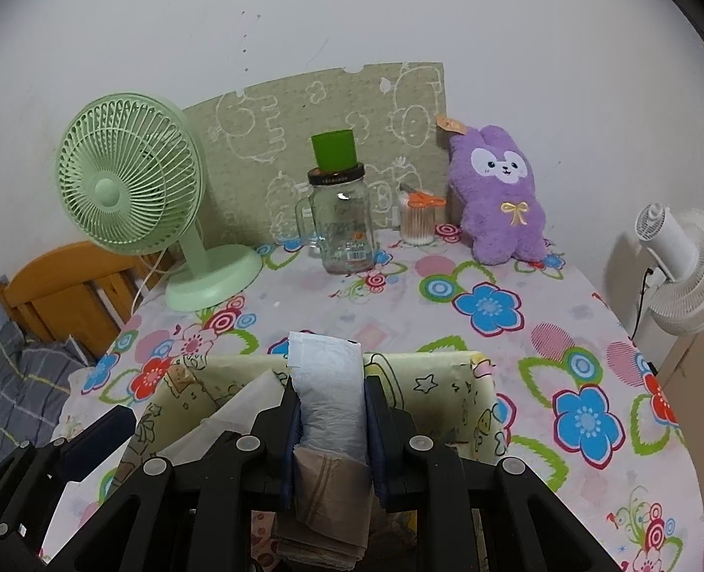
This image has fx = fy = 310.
(1) From the camera's point of view, which is nearer: the surface at (406, 149) or the surface at (123, 313)? Reply in plain English.
Solution: The surface at (406, 149) is closer to the camera.
(2) Looking at this photo, what's the depth of the surface at (336, 341) (millimeters)? Reply in plain English.
Solution: The surface at (336, 341) sits about 120 mm away.
(3) How far is the surface at (216, 454) from me, looking through this camera (millimeters)? Reply in plain English.
Solution: Approximately 65 mm.
(4) If you measured from the camera, would the surface at (371, 159) or the surface at (359, 371) be closer? Reply in plain English.
Solution: The surface at (359, 371).
(5) What's the spatial distance between the surface at (108, 235) and the surface at (406, 149) (millimeters)? Reply in plain English.
Solution: Looks like 446 mm.
(6) What is the distance between the surface at (216, 454) and the surface at (336, 341), measured point to point (millimeters)? Reply in plain English.
Solution: Close to 66 mm.
(7) In this image, is the surface at (108, 235) over 100 mm away from the camera?
Solution: Yes
(8) Can you estimate how far the surface at (359, 371) is from the surface at (123, 313) (millimeters)? Reply in plain English.
Solution: Around 746 mm, point to point.
